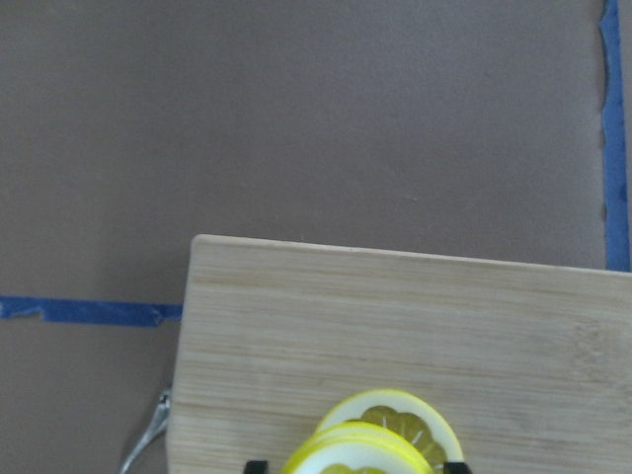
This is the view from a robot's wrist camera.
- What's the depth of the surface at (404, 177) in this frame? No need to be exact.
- 20 cm
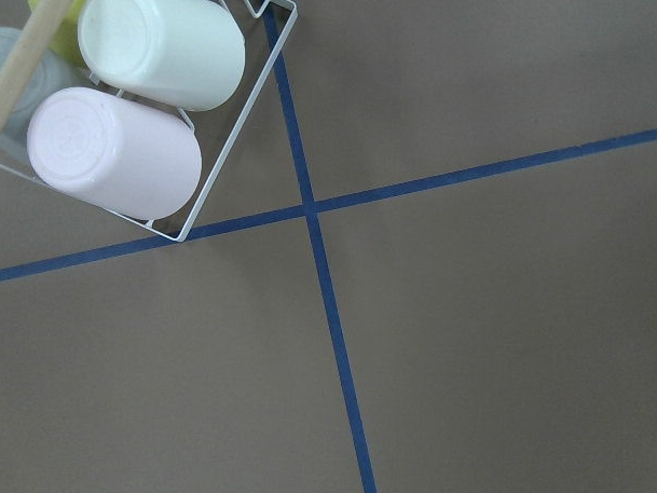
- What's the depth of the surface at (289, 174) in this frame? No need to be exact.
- 43 cm
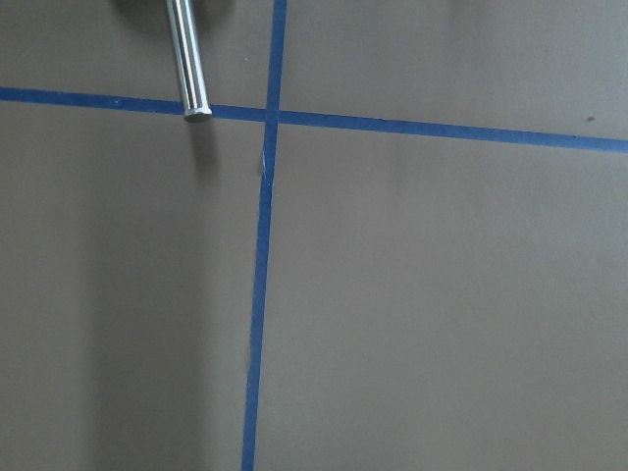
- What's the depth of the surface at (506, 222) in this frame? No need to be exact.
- 37 cm
